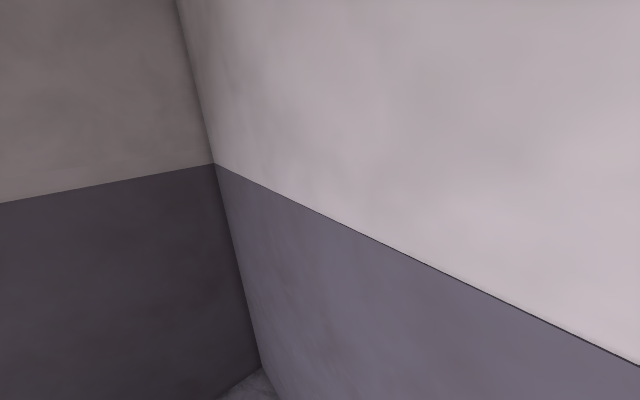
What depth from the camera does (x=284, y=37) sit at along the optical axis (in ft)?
0.982

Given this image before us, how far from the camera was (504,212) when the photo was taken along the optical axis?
161 mm

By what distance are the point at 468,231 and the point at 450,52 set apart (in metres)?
0.127

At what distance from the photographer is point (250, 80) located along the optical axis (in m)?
0.406

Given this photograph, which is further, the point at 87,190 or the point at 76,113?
the point at 87,190

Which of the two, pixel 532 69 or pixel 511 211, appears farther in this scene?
pixel 511 211

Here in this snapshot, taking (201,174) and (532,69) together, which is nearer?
(532,69)

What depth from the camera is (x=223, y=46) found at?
0.457 m

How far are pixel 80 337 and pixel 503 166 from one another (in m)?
1.017

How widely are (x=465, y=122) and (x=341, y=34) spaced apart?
14.5cm

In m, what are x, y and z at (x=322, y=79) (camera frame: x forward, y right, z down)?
(0.266, 0.003, -0.133)

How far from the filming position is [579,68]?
0.118 metres

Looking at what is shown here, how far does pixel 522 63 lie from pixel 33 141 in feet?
2.771

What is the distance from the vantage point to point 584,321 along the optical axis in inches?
5.66

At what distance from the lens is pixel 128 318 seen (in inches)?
28.71

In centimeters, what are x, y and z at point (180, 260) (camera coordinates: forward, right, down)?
(77.9, -44.9, 19.5)

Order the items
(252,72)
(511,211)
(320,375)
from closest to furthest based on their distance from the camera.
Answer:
1. (511,211)
2. (252,72)
3. (320,375)

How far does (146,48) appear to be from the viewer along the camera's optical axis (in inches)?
23.87

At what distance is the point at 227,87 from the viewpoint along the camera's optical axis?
1.635 feet

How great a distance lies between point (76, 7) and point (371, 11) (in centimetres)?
70.5

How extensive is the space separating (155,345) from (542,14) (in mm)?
1102

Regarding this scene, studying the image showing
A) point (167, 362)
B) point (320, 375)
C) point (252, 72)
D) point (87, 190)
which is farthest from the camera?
point (167, 362)

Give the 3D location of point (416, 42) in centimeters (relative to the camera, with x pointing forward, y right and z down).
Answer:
(17.6, 7.0, -11.5)
